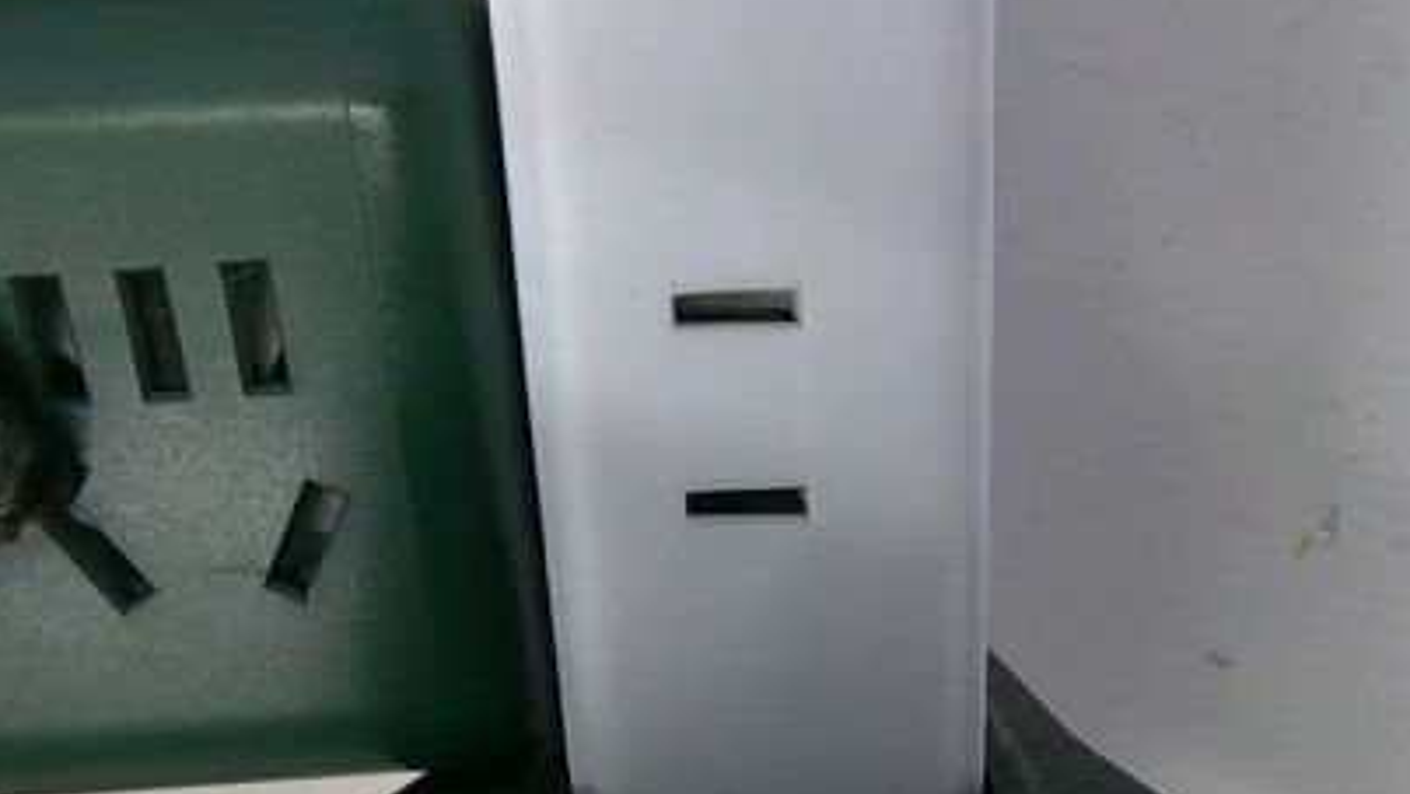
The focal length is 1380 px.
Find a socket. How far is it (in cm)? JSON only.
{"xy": [753, 57], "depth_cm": 8.2}
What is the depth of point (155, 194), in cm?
8.5
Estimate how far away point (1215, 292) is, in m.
0.147
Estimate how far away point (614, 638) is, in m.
0.095
